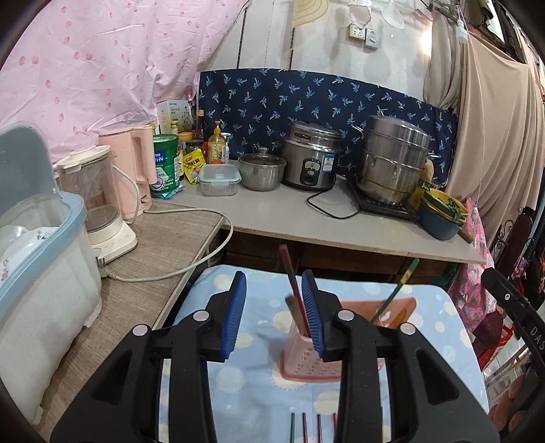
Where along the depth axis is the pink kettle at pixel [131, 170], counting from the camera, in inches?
17
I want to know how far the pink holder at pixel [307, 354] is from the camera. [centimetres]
22
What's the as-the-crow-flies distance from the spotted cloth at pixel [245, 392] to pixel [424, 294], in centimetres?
49
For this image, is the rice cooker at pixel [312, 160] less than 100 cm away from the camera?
yes
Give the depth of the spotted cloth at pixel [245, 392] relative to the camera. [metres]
0.24
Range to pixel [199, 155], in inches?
32
